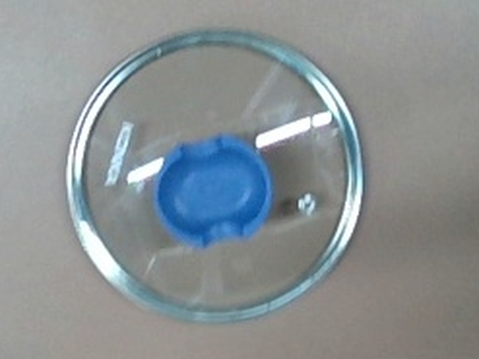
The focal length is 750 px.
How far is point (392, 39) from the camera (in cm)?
43.0
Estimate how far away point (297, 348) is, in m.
0.469
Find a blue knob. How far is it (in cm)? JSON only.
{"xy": [214, 181], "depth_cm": 39.6}
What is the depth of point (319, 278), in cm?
45.8
